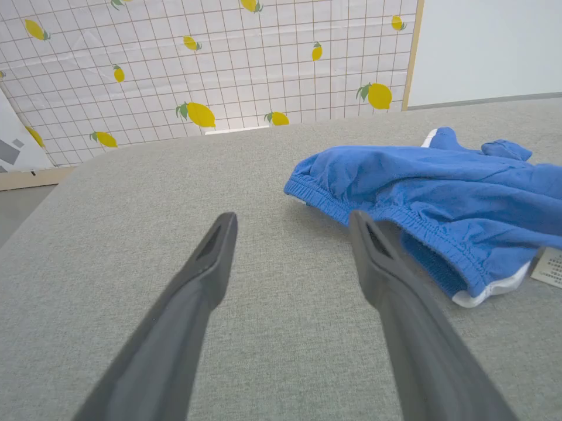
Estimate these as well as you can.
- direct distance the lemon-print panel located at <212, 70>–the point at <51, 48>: 451 mm
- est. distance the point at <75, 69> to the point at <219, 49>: 427 mm
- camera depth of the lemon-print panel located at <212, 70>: 832 mm
